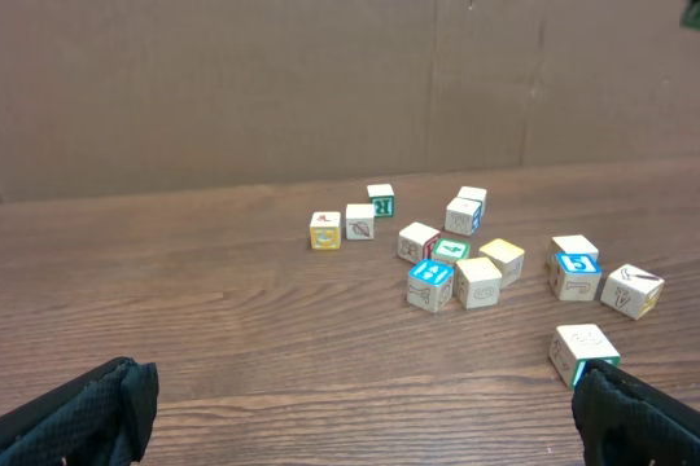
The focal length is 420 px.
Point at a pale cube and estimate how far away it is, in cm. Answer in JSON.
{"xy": [478, 276], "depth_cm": 35.5}
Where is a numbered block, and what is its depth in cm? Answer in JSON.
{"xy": [432, 273], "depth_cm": 35.9}
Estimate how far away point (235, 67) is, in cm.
55.9
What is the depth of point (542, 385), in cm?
29.3
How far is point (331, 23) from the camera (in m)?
0.535
